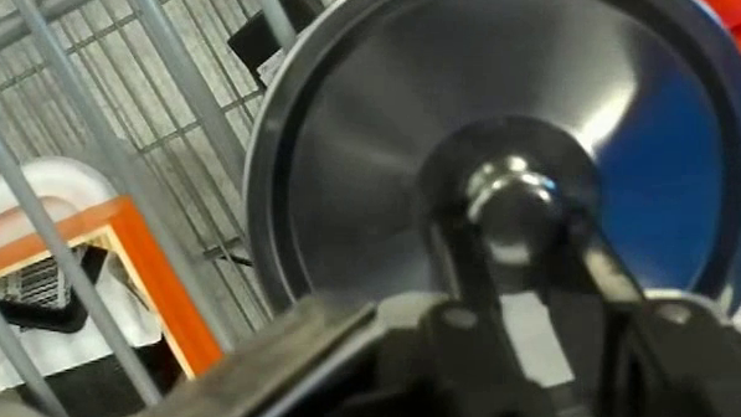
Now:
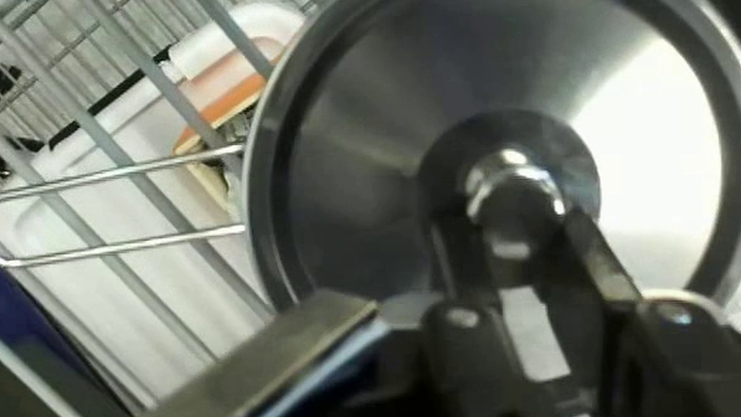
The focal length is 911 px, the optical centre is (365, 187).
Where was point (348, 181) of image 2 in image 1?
moved
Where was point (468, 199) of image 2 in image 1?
moved
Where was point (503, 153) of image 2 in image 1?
moved
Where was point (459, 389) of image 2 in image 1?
on the gripper
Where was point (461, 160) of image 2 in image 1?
moved
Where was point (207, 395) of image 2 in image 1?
on the gripper
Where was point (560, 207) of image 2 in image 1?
moved
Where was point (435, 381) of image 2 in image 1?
on the gripper
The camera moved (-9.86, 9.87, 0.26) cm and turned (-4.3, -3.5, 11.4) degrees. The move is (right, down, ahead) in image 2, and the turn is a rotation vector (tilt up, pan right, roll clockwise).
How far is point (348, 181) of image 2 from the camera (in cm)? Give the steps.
Same point in image 1: it moved, so can't triangulate
Estimated depth ≈ 18.8 cm
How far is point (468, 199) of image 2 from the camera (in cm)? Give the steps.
Same point in image 1: it moved, so can't triangulate
Estimated depth ≈ 17.5 cm
